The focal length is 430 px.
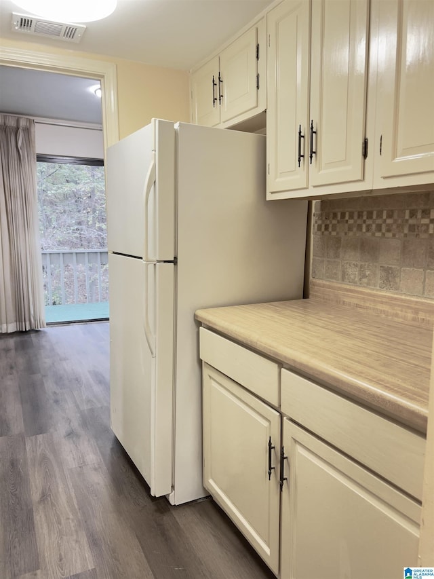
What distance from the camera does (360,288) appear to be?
1878 mm

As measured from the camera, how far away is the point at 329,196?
1.83 m

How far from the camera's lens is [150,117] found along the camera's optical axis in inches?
103

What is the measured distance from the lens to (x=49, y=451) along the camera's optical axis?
242cm

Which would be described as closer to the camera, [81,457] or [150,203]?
[150,203]

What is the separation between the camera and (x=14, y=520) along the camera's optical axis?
6.07 feet

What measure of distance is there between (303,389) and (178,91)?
6.96ft

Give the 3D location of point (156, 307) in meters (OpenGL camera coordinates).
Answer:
(-0.25, -0.08, -1.80)

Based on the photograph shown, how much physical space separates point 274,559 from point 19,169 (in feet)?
15.7

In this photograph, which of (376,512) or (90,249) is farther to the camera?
(90,249)

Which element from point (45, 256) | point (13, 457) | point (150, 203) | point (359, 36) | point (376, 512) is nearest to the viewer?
point (376, 512)

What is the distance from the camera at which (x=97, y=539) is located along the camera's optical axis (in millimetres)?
1731

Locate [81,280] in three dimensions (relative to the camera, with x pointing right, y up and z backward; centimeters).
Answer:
(-187, 12, -599)

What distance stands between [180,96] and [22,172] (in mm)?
3001

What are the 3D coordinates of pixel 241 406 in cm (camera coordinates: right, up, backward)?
(9, -43, -159)

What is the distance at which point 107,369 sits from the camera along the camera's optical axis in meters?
3.83

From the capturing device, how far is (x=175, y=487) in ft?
6.35

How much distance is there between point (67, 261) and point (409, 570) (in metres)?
5.56

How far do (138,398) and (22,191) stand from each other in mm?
3779

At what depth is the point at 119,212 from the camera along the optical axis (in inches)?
85.0

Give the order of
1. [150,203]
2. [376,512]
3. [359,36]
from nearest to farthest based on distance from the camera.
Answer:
[376,512] < [359,36] < [150,203]

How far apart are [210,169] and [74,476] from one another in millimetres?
1644
